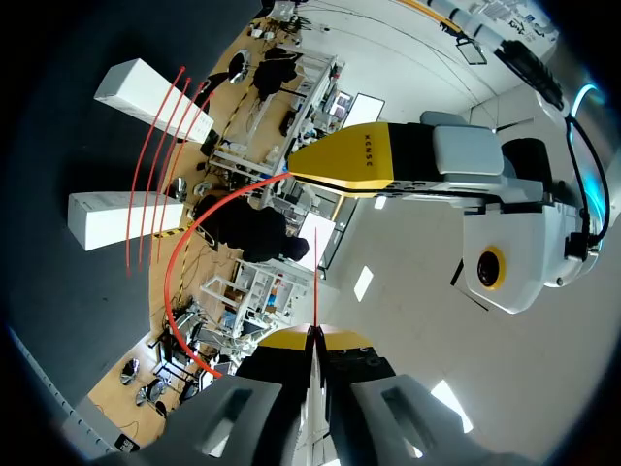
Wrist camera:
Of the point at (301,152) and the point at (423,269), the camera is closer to the point at (301,152).
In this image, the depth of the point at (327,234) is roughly 7.6ft.
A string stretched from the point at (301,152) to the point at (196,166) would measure 6.5ft.
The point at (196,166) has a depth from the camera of 5.3ft.
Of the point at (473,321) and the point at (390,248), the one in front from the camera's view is the point at (473,321).
